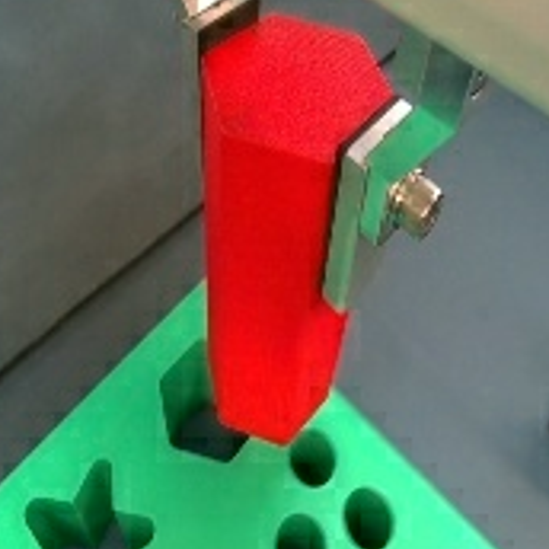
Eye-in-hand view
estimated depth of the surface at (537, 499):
28 centimeters
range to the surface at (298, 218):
12 centimeters
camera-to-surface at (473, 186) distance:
41 centimeters
